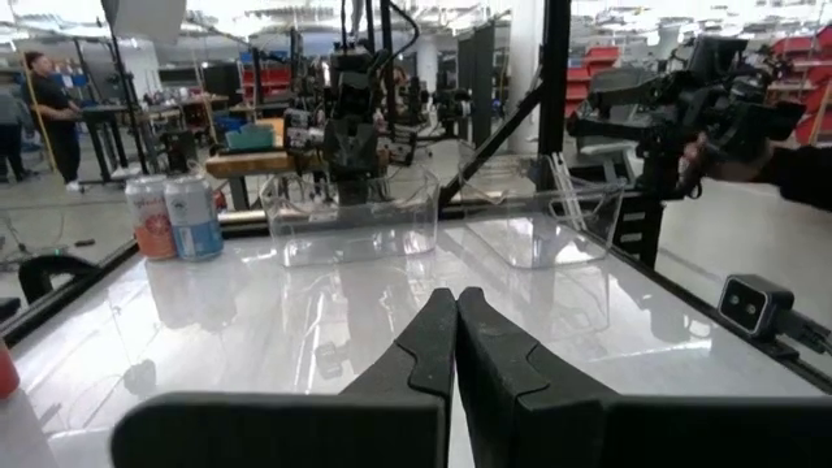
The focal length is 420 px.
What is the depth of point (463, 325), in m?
0.09
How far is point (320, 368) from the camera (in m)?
0.39
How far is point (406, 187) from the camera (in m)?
0.63
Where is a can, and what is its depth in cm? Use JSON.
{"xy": [146, 187], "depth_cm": 63.2}
